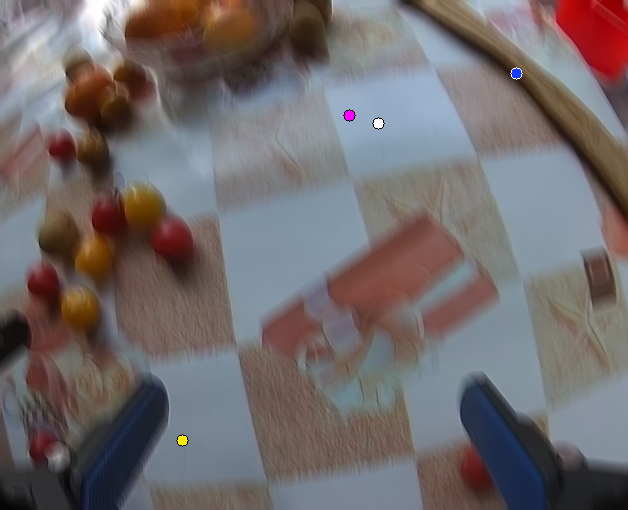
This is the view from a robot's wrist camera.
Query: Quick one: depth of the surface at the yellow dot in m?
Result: From where the picture was taken, the surface at the yellow dot is about 0.137 metres away.
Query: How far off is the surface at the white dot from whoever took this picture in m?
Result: The surface at the white dot sits 0.167 metres from the camera.
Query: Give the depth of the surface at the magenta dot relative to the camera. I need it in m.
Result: The depth of the surface at the magenta dot is 0.171 metres.
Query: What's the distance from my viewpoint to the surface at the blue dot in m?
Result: The distance between the lens and the surface at the blue dot is 0.159 metres.
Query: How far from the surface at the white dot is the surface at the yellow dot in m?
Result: The direct distance between the surface at the yellow dot and the surface at the white dot works out to 0.183 metres.
